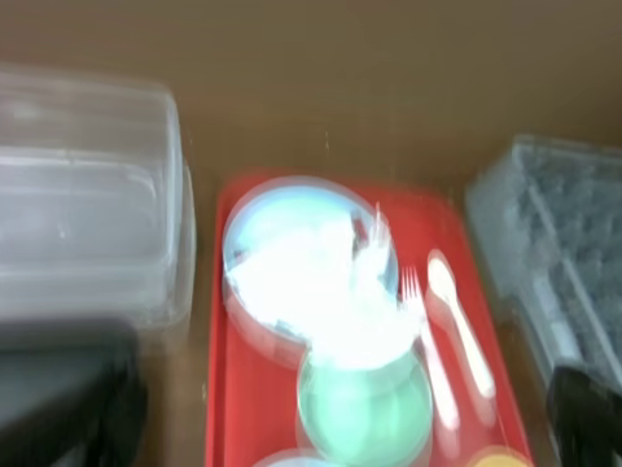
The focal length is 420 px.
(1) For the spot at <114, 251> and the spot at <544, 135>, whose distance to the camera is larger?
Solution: spot at <544, 135>
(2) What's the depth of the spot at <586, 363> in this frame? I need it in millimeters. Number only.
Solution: 390
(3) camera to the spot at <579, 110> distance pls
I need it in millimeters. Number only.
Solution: 643
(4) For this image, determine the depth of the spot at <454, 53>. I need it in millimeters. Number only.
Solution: 530
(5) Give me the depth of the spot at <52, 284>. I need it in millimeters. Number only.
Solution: 325
